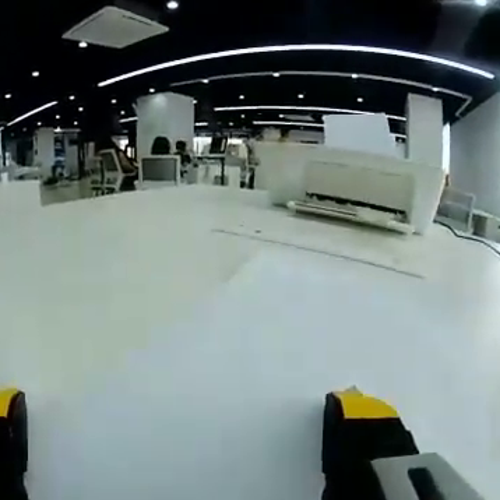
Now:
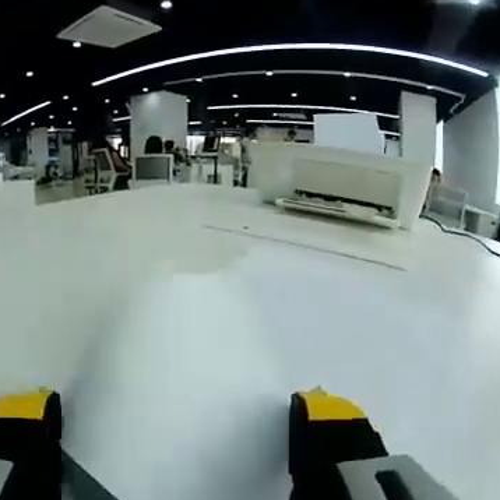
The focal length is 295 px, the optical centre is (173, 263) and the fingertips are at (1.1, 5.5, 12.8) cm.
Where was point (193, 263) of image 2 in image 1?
[202, 267]
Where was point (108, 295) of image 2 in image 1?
[114, 300]
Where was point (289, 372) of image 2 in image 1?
[307, 376]
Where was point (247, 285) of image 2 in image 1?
[259, 290]
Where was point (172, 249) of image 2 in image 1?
[181, 255]
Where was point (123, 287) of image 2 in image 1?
[130, 291]
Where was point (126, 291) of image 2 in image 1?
[133, 295]
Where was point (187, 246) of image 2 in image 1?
[197, 252]
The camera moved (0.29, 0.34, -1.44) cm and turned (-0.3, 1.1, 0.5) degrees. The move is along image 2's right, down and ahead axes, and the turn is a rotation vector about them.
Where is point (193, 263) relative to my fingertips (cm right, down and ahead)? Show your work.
Match in image 1: (202, 267)
Lens distortion: small
Corrected for the turn = (202, 267) rotated by (0.3, -1.1, -0.5) degrees = (196, 265)
Parallax in x = 196 - 193 = 3 px, too small to triangulate
Depth ~ 29.0 cm
Right of the camera = (x - centre x) * depth / focal length = (193 - 173) * 29.0 / 295 = 2.0 cm
Down from the camera = (y - centre y) * depth / focal length = (263 - 263) * 29.0 / 295 = 0.0 cm
From the fingertips = (right, down, depth) - fingertips = (2.0, 0.0, 29.0) - (1.1, 5.5, 12.8) = (0.9, -5.5, 16.2) cm
Between the fingers? no
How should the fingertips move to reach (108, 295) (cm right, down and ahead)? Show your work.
Match in image 1: (114, 300)
Lens distortion: small
Corrected for the turn = (114, 300) rotated by (0.3, -1.1, -0.5) degrees = (108, 299)
Parallax in y = 299 - 295 = 4 px, too small to triangulate
Depth ~ 22.4 cm
Right of the camera ~ -5.1 cm
Down from the camera ~ 2.4 cm
From the fingertips = (right, down, depth) - fingertips = (-5.1, 2.4, 22.4) - (1.1, 5.5, 12.8) = (-6.2, -3.1, 9.6) cm
Between the fingers? no
